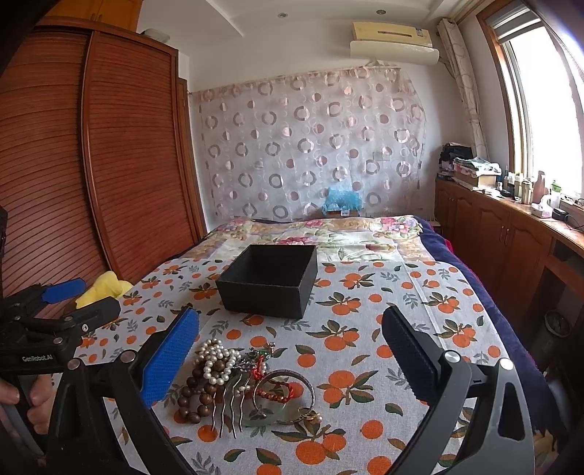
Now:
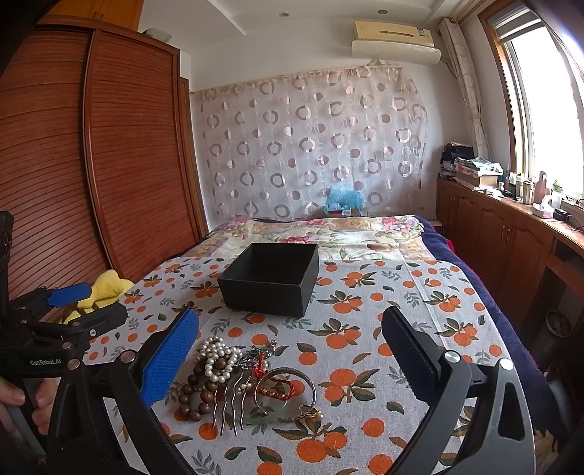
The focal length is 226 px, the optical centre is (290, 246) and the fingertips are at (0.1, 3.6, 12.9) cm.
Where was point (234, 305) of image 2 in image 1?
[233, 307]
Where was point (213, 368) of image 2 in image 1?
[211, 370]
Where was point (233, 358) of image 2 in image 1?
[231, 361]
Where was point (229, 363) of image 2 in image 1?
[227, 365]
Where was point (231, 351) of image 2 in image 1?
[229, 353]
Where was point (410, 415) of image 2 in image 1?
[408, 417]
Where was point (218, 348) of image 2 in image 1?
[216, 350]
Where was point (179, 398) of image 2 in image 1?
[178, 400]
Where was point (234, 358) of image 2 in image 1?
[233, 360]
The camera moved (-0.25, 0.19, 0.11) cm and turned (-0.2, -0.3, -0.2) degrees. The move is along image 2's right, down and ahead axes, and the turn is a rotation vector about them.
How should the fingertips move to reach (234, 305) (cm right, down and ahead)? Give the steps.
In image 1: (233, 307)
Lens distortion: small
Without the rotation = (233, 307) rotated by (0.2, 0.3, 0.2) degrees = (234, 306)
Disparity in y = 306 - 305 = 1 px, too small to triangulate
Estimated depth ≈ 32.7 cm
Right of the camera ≈ -8.5 cm
Down from the camera ≈ 9.0 cm
Offset = (right, down, depth) - fingertips = (-8.5, 9.0, 32.7) - (0.1, 3.6, 12.9) = (-8.6, 5.4, 19.8) cm
Between the fingers? no
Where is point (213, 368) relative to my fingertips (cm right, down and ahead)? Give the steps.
In image 1: (211, 370)
Lens distortion: too large to triangulate
Estimated depth ≈ 21.4 cm
Right of the camera ≈ -8.6 cm
Down from the camera ≈ 13.6 cm
Offset = (right, down, depth) - fingertips = (-8.6, 13.6, 21.4) - (0.1, 3.6, 12.9) = (-8.7, 10.0, 8.5) cm
Between the fingers? no
